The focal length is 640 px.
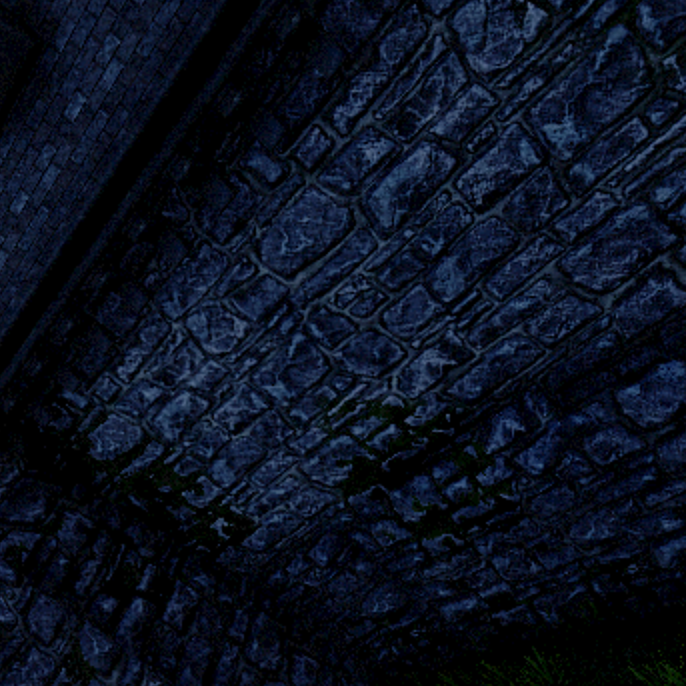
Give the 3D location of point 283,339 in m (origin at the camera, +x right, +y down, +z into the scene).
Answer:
(-0.88, -0.04, 9.09)

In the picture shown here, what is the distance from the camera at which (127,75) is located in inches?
270

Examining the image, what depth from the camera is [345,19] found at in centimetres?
695

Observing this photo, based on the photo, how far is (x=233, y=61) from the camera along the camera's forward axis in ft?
22.3

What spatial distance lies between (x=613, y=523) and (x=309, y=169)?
6428 mm

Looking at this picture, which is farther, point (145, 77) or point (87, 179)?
point (87, 179)

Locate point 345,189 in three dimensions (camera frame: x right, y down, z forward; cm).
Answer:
(-1, -185, 791)

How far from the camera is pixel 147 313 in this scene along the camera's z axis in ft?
29.5

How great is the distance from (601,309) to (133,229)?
6027 millimetres

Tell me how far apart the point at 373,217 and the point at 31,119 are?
13.6ft

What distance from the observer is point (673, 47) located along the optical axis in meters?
6.99

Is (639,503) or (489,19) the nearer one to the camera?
(489,19)

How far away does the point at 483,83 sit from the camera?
723 cm

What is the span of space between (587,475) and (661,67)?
502 centimetres

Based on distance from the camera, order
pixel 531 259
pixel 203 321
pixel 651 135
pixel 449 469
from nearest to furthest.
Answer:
1. pixel 651 135
2. pixel 531 259
3. pixel 203 321
4. pixel 449 469

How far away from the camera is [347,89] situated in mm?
7312

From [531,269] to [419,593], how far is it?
6.02 m

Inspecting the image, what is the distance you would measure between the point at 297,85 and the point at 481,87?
200cm

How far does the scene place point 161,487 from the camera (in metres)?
10.9

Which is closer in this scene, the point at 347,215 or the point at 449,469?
the point at 347,215

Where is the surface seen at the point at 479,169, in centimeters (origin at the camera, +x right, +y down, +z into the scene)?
(153, -198, 771)

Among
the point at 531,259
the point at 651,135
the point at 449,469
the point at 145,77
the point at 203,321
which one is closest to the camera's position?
the point at 145,77

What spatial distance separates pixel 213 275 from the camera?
8.62 meters
